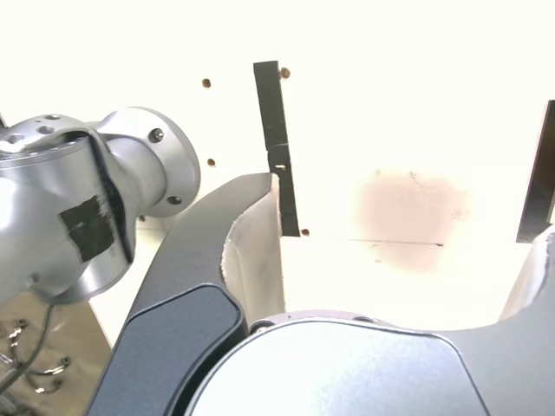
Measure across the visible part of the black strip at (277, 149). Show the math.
True span ≈ 14.8 cm
Opposite edges: (265, 62), (290, 235)
Span in pixels = √((290 − 265)² + (235 − 62)²) = 175 px
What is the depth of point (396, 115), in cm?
23.8
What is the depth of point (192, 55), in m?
0.258
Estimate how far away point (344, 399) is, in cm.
5.0
